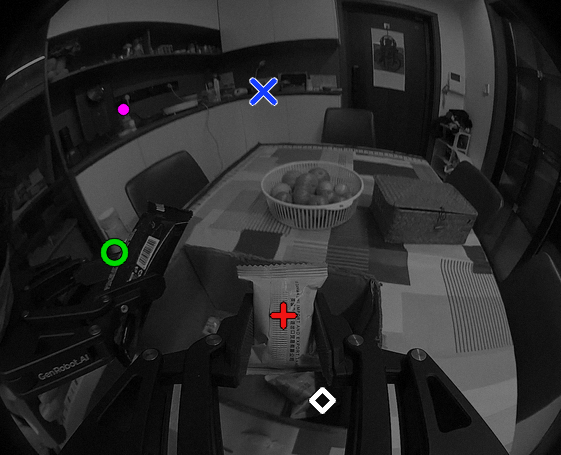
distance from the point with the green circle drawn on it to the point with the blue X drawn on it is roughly one hundred ninety centimetres
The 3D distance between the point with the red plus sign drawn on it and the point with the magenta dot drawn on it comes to one hundred sixty-six centimetres.
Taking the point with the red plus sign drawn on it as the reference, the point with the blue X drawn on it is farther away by one hundred fifty-one centimetres.
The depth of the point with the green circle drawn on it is thirty centimetres.
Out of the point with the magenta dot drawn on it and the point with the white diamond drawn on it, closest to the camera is the point with the white diamond drawn on it.
